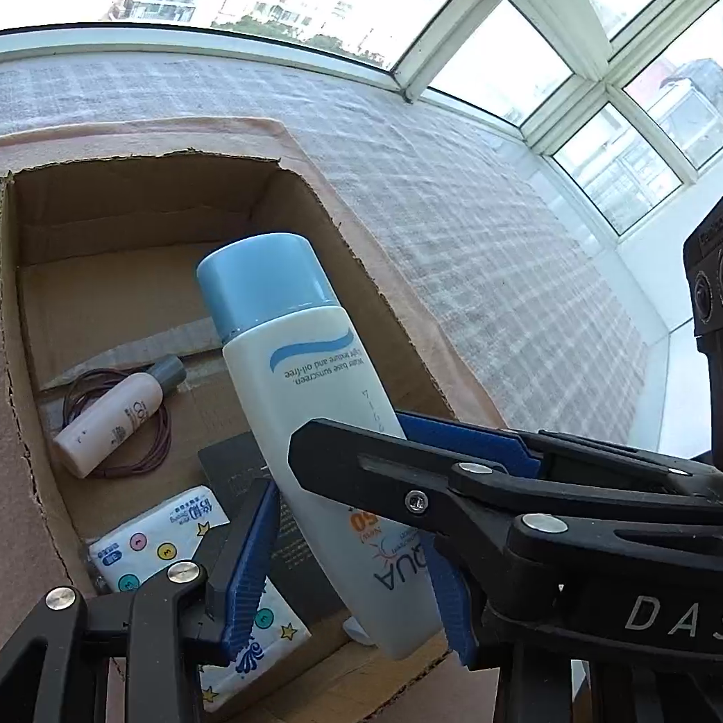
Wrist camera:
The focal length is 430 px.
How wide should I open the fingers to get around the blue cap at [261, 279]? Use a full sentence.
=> A grasp on the blue cap at [261, 279] requires a jaw opening of about 1.5 in.
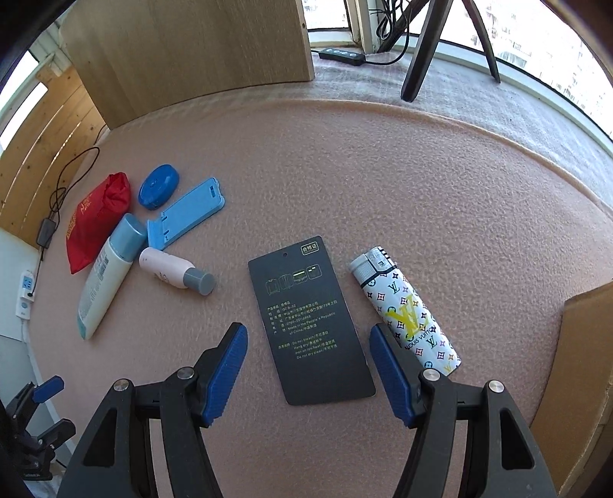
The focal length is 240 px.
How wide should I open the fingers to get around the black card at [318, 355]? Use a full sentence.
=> A grasp on the black card at [318, 355] requires a jaw opening of about 1.9 in.
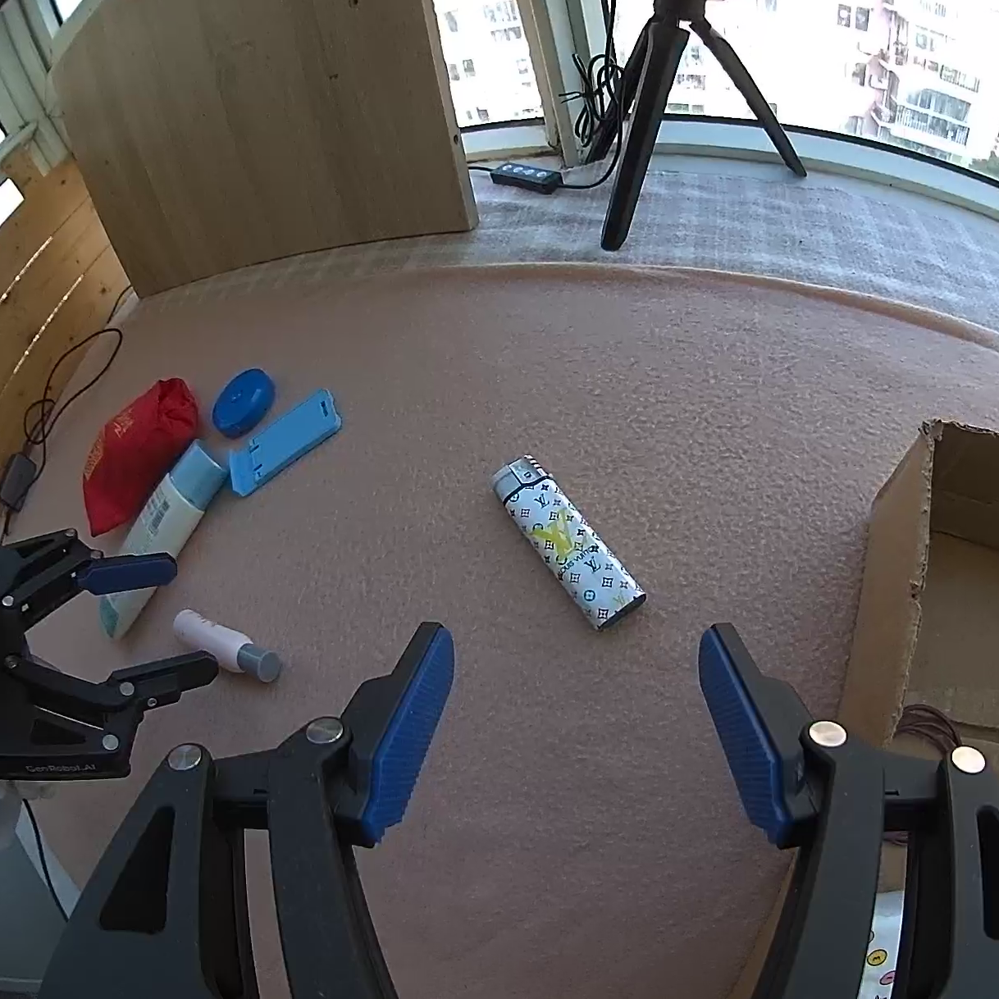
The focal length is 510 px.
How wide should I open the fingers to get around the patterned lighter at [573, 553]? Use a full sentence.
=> A grasp on the patterned lighter at [573, 553] requires a jaw opening of about 0.9 in.
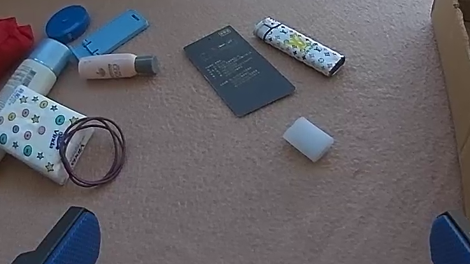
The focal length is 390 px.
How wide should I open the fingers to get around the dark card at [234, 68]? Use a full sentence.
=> A grasp on the dark card at [234, 68] requires a jaw opening of about 1.9 in.
